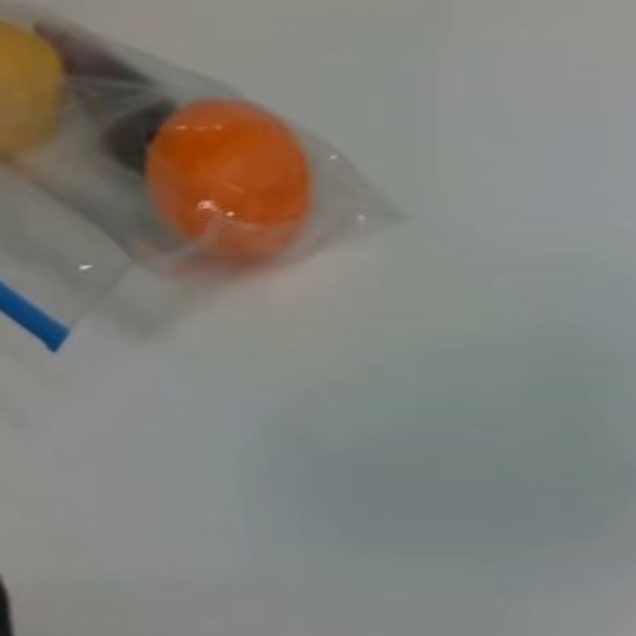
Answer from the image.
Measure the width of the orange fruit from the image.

7.8 centimetres

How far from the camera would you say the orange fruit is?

47.9 centimetres

